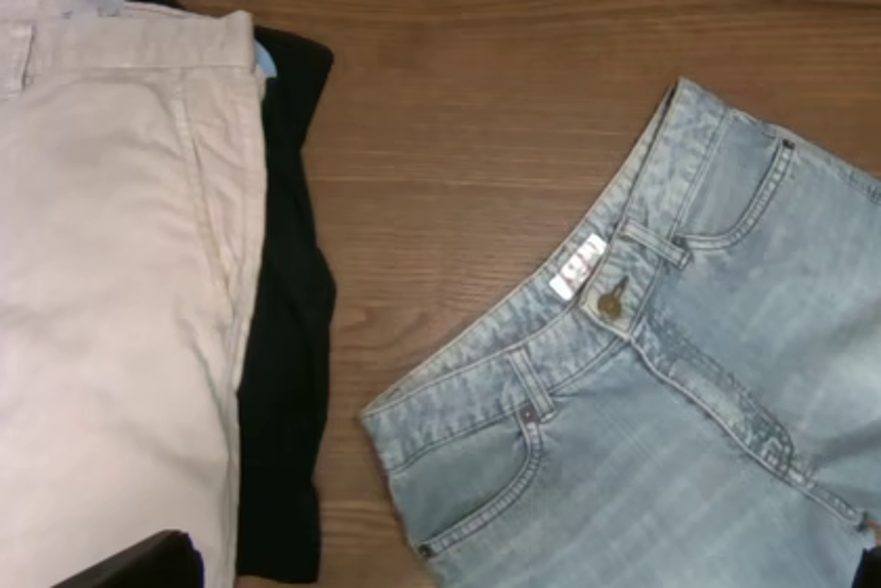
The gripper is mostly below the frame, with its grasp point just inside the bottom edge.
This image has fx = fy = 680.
Q: am i left of the waistband seen at [582, 286]
Yes or no?
A: yes
Q: Along the gripper's forward direction, how far do the fingertips have left to the waistband seen at [582, 286]? Roughly is fine.
A: It's 368 mm.
